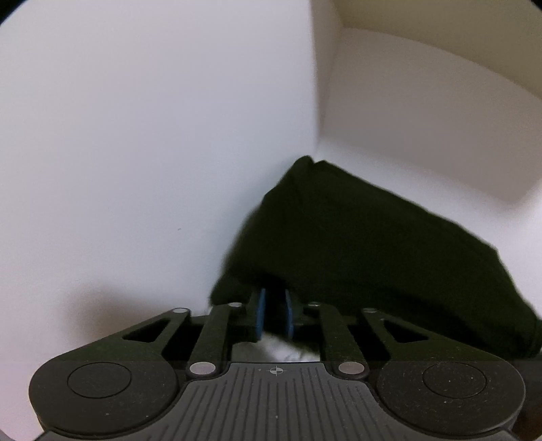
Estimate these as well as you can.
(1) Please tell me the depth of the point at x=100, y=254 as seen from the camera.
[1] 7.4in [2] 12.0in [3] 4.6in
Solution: 3
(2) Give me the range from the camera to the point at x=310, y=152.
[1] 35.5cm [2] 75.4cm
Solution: 1
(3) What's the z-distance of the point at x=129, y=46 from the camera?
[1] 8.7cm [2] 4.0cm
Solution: 1
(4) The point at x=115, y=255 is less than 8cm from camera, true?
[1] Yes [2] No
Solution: 2
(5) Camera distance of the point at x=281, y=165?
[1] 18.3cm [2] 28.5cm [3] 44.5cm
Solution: 2
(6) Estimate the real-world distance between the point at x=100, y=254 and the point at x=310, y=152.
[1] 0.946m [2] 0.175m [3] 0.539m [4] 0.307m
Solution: 4
